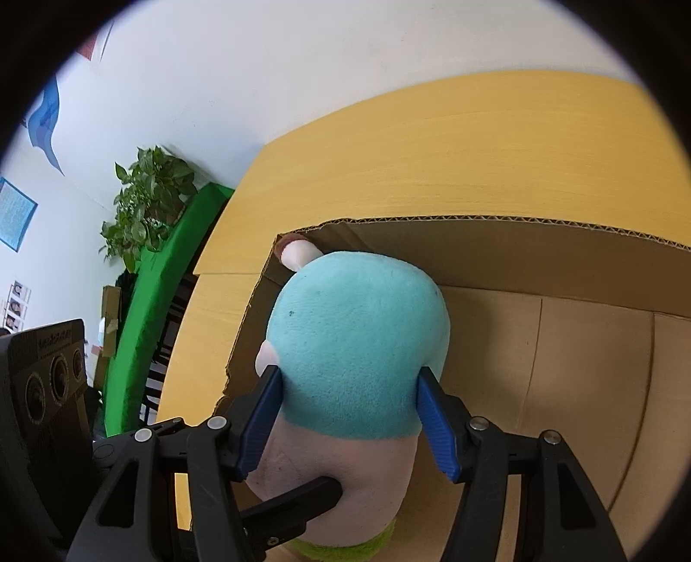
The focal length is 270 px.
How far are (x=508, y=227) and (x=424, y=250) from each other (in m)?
0.05

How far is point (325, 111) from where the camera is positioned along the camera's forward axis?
461 mm

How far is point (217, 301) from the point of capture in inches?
14.32

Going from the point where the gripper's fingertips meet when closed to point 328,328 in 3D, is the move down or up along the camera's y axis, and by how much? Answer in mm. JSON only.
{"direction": "up", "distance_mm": 23}

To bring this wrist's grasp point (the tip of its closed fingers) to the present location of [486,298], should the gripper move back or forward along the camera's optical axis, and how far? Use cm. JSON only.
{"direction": "forward", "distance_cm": 2.4}

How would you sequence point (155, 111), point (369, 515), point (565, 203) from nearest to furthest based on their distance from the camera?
point (369, 515)
point (565, 203)
point (155, 111)

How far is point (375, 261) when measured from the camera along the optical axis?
12.4cm

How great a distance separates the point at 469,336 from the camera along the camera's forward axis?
0.15 meters

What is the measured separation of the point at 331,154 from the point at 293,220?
0.13 m

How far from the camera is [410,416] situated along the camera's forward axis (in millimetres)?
105

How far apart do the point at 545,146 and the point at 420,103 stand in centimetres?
20.5

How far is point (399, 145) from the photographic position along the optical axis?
27.9 centimetres

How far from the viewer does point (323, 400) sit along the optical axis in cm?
10.1

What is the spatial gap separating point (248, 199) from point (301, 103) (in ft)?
0.81

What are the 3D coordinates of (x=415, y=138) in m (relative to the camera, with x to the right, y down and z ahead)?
(0.082, -0.190, 0.269)

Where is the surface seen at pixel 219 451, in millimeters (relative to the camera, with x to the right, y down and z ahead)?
(-37, 45, 61)

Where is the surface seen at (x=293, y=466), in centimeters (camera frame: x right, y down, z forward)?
(-2.3, 7.4, 9.7)

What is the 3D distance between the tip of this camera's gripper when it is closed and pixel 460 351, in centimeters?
7.2

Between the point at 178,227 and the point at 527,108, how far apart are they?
1015mm

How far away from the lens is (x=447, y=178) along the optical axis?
21.9cm

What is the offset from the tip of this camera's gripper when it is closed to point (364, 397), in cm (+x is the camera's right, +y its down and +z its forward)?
(0.6, 0.3, -3.0)

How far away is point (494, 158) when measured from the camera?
19.7 centimetres

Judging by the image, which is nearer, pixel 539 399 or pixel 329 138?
pixel 539 399

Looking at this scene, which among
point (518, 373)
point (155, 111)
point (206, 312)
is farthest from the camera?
point (155, 111)

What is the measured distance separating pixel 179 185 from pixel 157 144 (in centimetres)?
20.1

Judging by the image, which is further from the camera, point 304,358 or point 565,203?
point 565,203

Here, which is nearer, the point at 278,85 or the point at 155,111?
the point at 278,85
